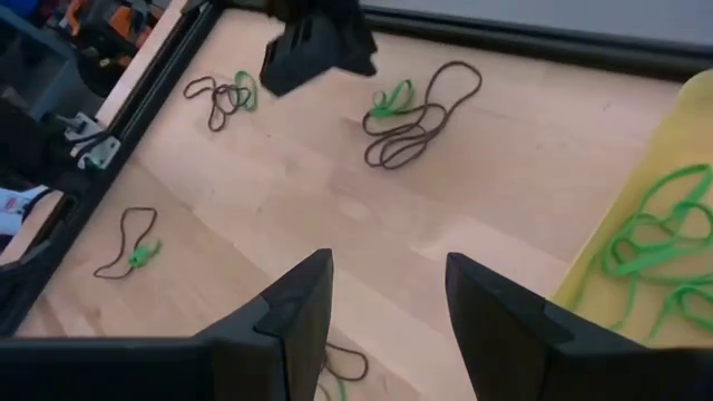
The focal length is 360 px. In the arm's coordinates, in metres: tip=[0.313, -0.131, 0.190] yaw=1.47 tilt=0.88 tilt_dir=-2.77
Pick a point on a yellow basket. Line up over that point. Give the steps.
Yellow basket: at (657, 189)
Spot straight below the gripper: (499, 315)
Error right in the picture ≈ 0.117 m
Error up in the picture ≈ 0.079 m
Picture right, in the arm's axes = (cos(yaw), sin(yaw)) = (cos(1.47), sin(1.47)) = (0.101, 0.995)
Picture up, in the arm's axes = (-sin(yaw), cos(yaw)) = (-0.995, 0.101)
Move = error right * picture right + error up * picture up = 0.117 * (0.101, 0.995) + 0.079 * (-0.995, 0.101) = (-0.067, 0.124) m
New position = tip + move = (0.313, -0.131) + (-0.067, 0.124) = (0.246, -0.007) m
Length of the move = sqrt((-0.067)^2 + 0.124^2) = 0.141 m
Lined up already (within 0.02 m)? 0.141 >= 0.02, so no
